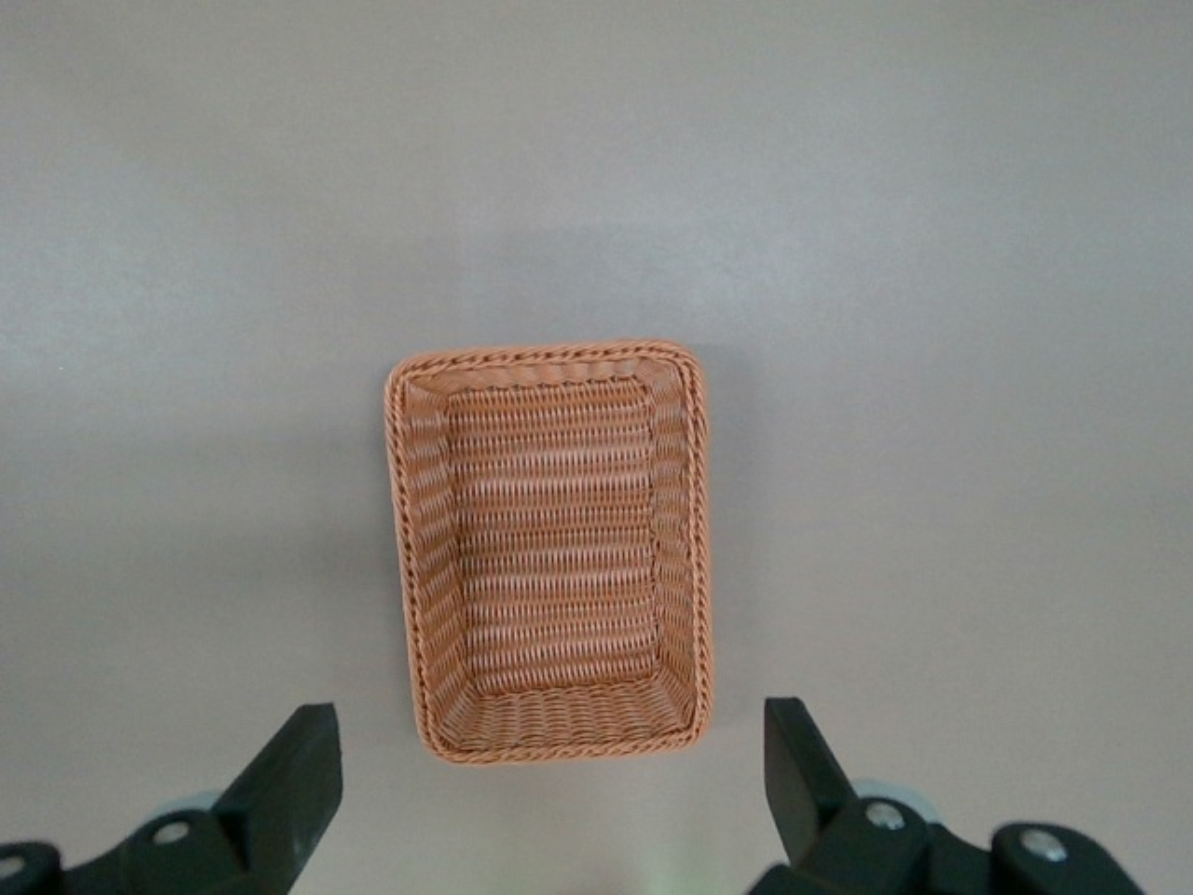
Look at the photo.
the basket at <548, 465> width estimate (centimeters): 24.1
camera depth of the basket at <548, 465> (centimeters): 61.4
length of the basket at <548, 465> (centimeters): 33.8
